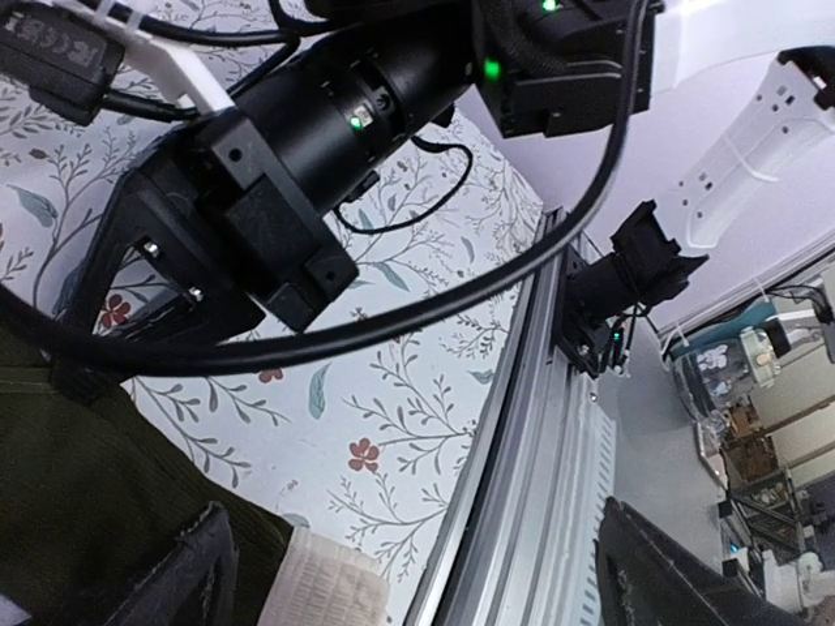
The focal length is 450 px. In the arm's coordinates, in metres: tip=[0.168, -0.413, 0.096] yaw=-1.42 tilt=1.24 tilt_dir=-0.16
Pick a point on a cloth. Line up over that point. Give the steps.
Cloth: pixel (329, 583)
Going straight down, the gripper lands at: (304, 549)
Error right in the picture ≈ 0.006 m
Error up in the picture ≈ -0.011 m
Picture right, in the arm's axes = (cos(yaw), sin(yaw)) = (cos(-1.42), sin(-1.42)) = (0.150, -0.989)
Picture up, in the arm's axes = (-sin(yaw), cos(yaw)) = (0.989, 0.150)
Move = error right × picture right + error up × picture up = 0.006 × (0.150, -0.989) + (-0.011) × (0.989, 0.150) = (-0.010, -0.008) m
Target = tip + move = (0.168, -0.413) + (-0.010, -0.008) = (0.158, -0.421) m
Distance to move = √((-0.010)² + (-0.008)²) = 0.013 m
Lined up already (within 0.02 m)? 0.013 < 0.02, so yes
